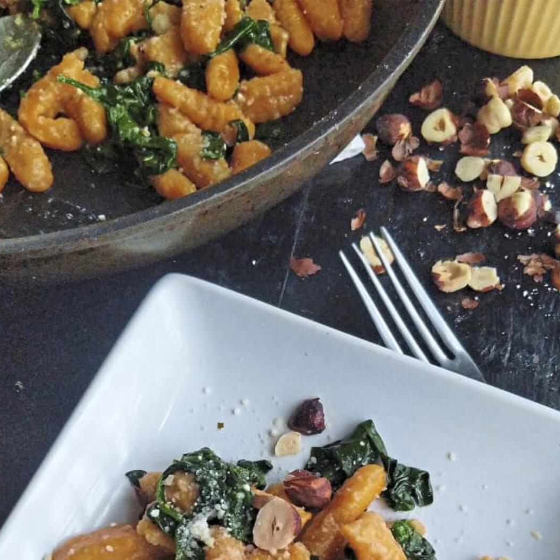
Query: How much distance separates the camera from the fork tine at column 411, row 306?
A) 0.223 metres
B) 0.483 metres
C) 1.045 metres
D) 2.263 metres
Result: B)
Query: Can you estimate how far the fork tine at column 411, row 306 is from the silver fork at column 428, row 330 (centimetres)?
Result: 1.1 centimetres.
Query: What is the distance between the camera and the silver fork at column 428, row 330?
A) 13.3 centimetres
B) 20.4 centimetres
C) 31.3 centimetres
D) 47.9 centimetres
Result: D)
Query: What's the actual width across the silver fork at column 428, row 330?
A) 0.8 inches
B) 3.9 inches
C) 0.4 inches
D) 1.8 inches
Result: A)
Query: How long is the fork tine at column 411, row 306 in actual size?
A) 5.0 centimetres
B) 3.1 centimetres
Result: A)
